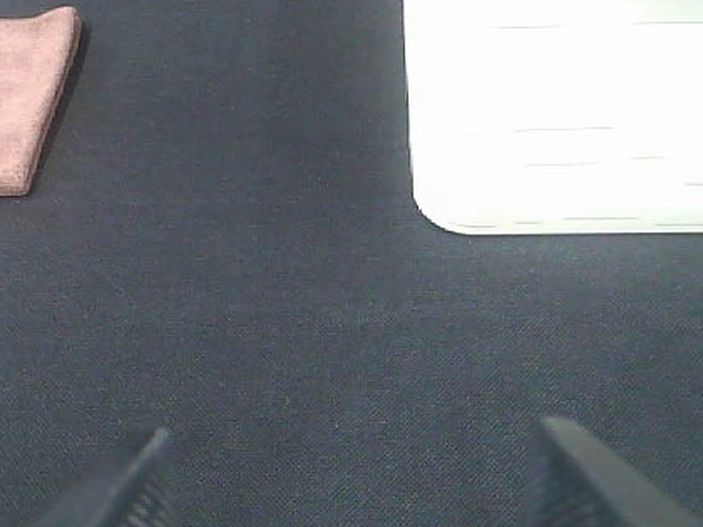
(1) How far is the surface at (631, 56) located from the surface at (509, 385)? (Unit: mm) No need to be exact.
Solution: I'd say 163 mm.
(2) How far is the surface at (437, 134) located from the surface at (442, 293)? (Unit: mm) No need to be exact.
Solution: I'd say 88 mm.
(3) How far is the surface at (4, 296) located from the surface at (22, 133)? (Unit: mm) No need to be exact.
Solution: I'd say 120 mm.
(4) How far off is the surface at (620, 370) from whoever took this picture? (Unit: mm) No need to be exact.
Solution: Around 419 mm.
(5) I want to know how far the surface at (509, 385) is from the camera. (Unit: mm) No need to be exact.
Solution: The depth is 413 mm.
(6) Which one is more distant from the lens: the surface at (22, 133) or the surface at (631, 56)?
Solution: That would be the surface at (22, 133).
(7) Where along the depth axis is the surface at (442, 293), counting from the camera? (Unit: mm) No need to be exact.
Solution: I'd estimate 450 mm.
